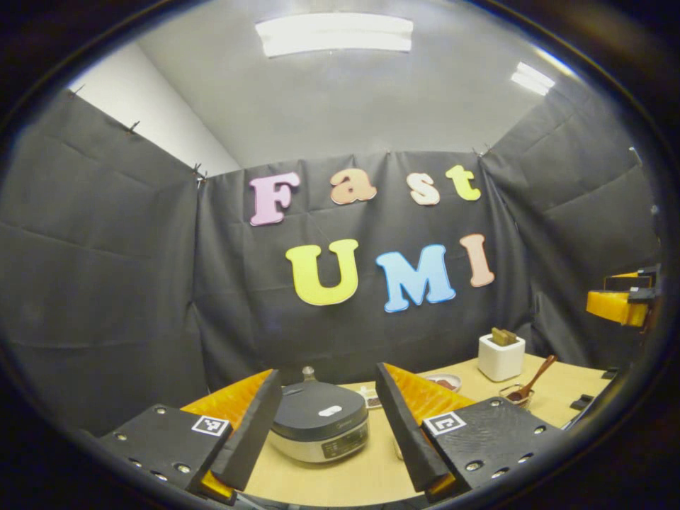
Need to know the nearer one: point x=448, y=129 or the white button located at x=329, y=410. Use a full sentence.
The nearer to the camera, of point x=448, y=129 and the white button located at x=329, y=410, is the white button located at x=329, y=410.
